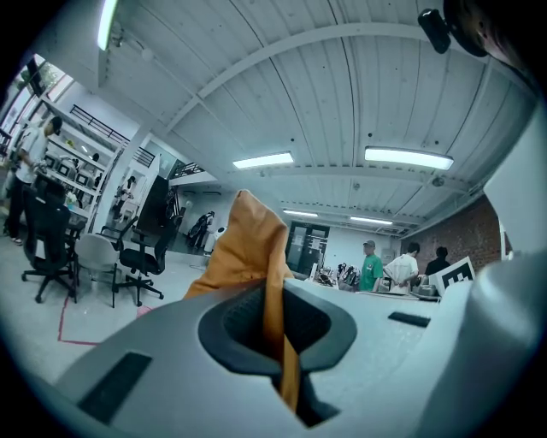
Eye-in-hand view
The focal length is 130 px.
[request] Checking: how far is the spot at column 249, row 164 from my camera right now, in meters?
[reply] The spot at column 249, row 164 sits about 2.198 m away.
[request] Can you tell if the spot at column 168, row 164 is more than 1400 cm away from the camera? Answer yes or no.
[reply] no
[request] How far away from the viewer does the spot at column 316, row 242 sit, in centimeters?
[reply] Estimated at 536.3 cm.
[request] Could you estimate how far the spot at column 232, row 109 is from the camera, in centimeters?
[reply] I'd estimate 155.0 cm.
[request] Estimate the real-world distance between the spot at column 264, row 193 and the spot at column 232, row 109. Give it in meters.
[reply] The distance is about 3.037 m.
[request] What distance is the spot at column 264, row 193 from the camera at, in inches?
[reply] Close to 175.7 in.
